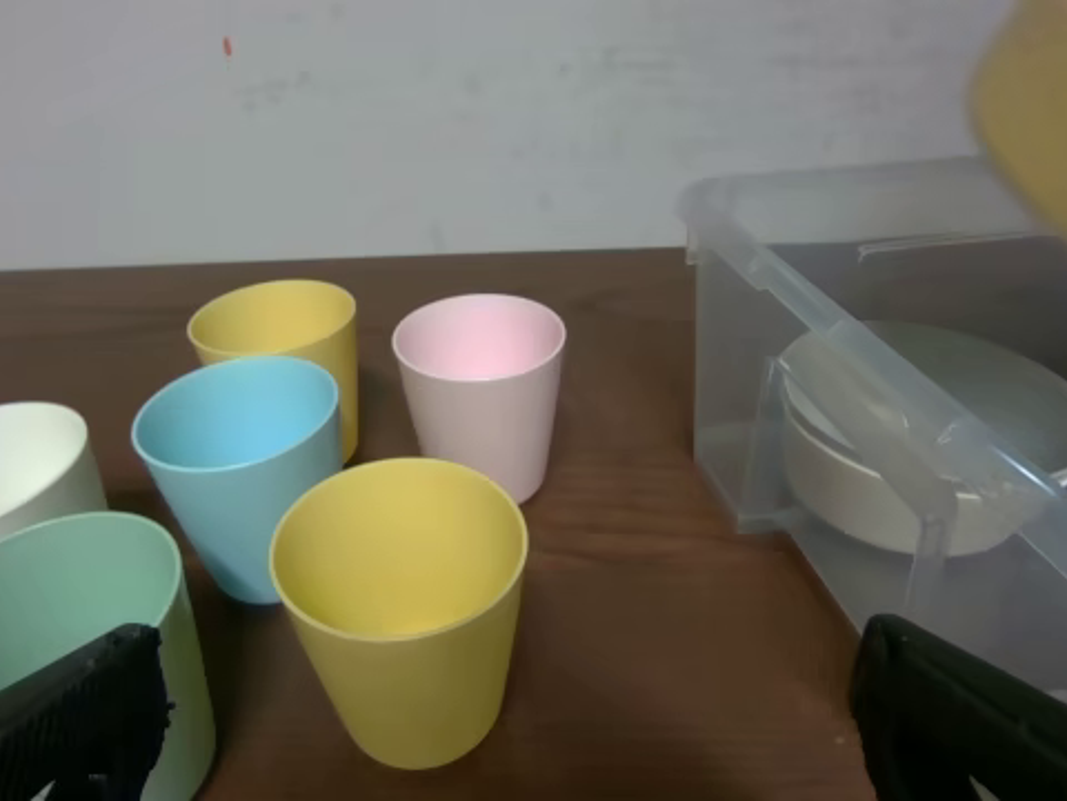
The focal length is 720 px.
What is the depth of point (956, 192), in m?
0.33
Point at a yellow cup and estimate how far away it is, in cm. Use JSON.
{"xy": [403, 537], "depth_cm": 25.3}
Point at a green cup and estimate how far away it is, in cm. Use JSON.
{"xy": [81, 577], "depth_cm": 23.3}
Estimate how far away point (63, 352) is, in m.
0.48
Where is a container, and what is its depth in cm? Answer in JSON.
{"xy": [832, 248], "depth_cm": 33.8}
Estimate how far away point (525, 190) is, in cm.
56.3
